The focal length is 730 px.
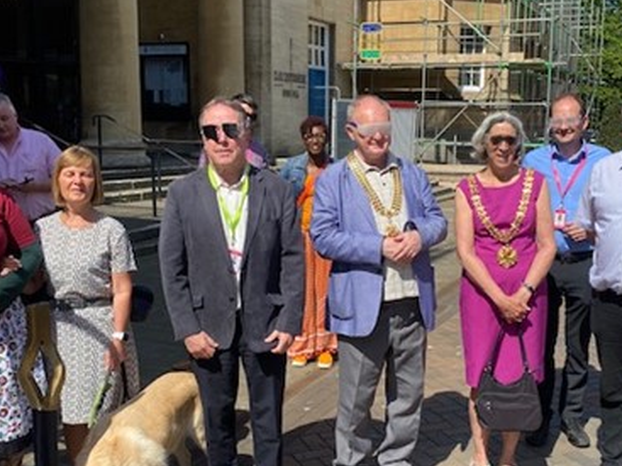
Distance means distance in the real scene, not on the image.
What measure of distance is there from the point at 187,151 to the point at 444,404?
13.9m

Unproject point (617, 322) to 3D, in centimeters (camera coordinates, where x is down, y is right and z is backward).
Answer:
(44, 149, -347)

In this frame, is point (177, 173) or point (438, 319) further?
point (177, 173)

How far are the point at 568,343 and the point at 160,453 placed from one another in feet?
7.90

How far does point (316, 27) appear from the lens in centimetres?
2206

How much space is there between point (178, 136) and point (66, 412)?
15958 millimetres

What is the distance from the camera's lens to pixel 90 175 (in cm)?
344

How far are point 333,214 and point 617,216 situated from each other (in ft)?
4.47

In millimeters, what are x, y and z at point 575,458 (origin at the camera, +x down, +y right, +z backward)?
(1298, 1521, -4134)

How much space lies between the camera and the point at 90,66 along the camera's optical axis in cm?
1398

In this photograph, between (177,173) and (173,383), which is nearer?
(173,383)

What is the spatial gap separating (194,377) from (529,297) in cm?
171

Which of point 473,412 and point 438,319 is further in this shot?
point 438,319

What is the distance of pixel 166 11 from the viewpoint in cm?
1885

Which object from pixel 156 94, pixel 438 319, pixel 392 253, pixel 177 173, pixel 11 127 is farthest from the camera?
pixel 156 94

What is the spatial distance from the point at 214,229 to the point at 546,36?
23611 millimetres

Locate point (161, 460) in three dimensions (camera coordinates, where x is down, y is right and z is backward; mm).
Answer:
(1011, -659, -3344)

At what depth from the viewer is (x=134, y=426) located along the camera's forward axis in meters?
3.30

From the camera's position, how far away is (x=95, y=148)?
1372cm

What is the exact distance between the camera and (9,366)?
3.16 m

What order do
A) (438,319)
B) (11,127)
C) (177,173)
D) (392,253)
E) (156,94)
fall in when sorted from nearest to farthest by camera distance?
(392,253), (11,127), (438,319), (177,173), (156,94)

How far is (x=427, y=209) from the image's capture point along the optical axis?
3.72 metres

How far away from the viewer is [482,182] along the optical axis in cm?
368
